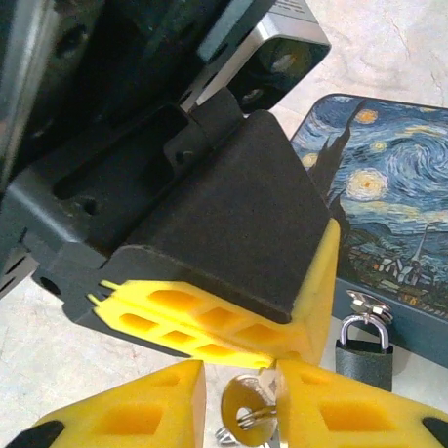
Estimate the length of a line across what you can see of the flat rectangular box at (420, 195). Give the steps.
True span ≈ 14.9 cm
Edges: (420, 105), (420, 354)
Span in the image = 354 - 105 = 249 px
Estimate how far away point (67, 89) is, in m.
0.06
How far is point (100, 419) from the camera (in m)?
0.07
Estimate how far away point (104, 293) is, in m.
0.08
